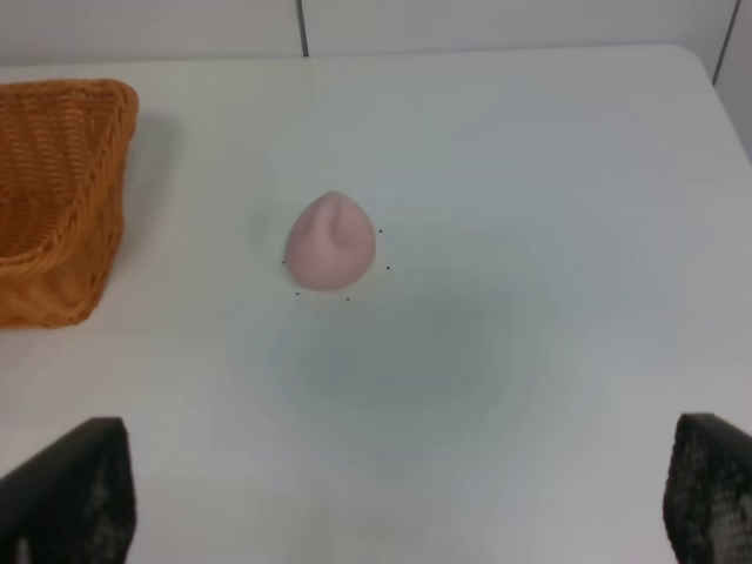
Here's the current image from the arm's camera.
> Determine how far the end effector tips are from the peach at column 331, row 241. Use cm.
36.1 centimetres
